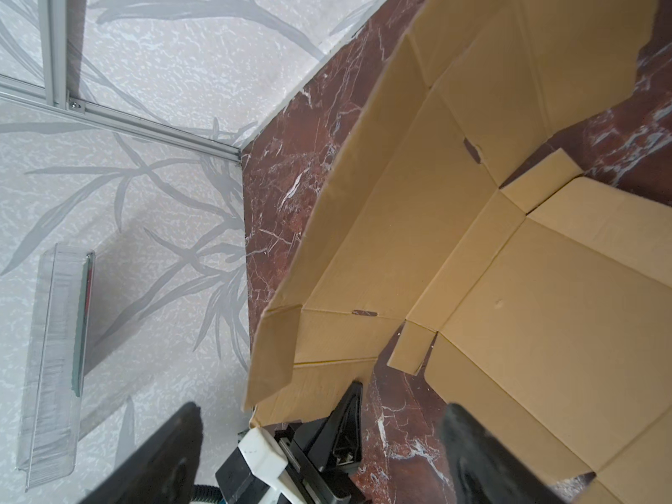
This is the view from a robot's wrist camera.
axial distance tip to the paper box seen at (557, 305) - 15.2 centimetres
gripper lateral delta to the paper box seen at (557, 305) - 21.8 centimetres to the right
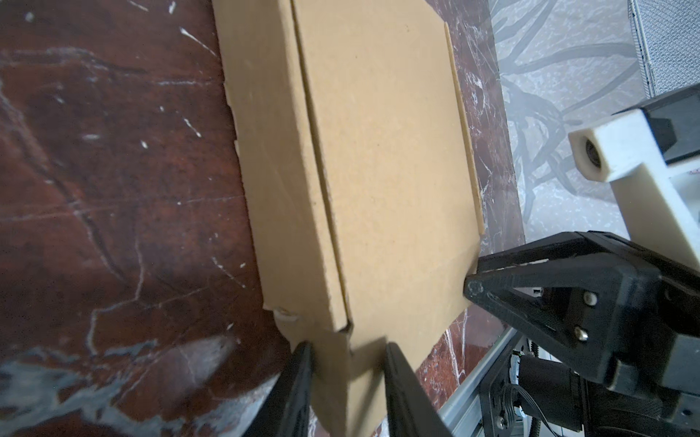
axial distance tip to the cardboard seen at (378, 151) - 4.6 centimetres
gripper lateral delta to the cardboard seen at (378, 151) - 1.3 centimetres to the right
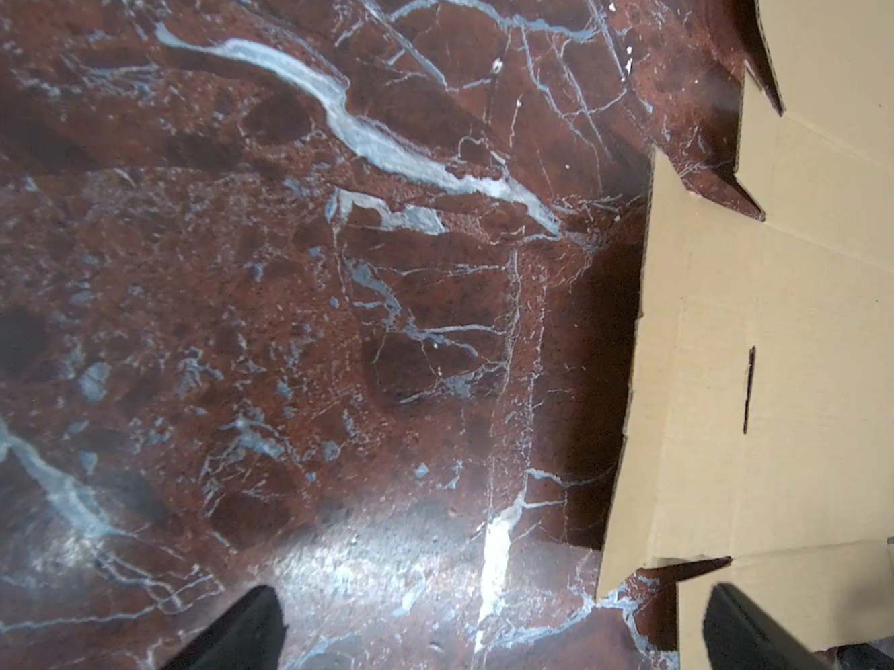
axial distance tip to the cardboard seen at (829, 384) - 14.6 centimetres
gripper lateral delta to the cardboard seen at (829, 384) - 18.0 centimetres to the right
